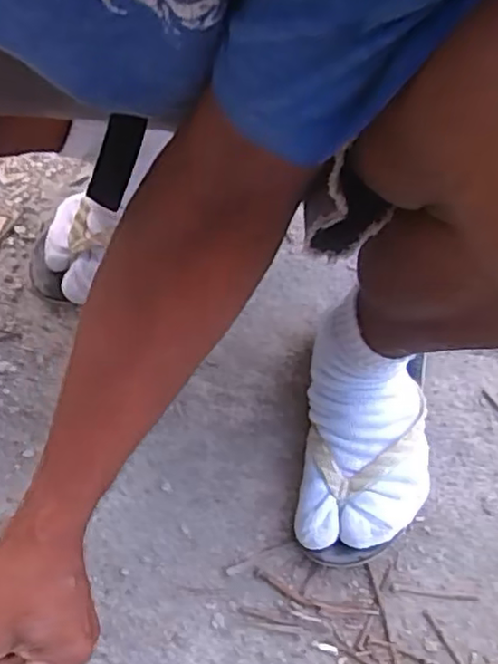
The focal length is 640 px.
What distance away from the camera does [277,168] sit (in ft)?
0.953

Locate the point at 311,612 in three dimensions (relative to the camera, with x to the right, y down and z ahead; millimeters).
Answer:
(52, 236, 500)

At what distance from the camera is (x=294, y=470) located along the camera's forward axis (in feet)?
1.864

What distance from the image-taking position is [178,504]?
1.793 ft

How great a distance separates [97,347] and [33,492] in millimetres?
93

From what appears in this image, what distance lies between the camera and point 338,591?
1.677ft

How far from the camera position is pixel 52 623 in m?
0.345

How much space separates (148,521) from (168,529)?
0.020m

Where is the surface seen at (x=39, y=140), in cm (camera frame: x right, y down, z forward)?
(-17.4, -15.1, 56.9)

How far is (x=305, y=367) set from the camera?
0.621 m

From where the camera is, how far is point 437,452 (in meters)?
0.583

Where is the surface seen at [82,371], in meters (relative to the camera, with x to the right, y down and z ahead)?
(-0.090, 0.027, 0.353)

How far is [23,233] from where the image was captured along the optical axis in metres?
0.708

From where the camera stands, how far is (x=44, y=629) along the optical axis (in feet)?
1.126
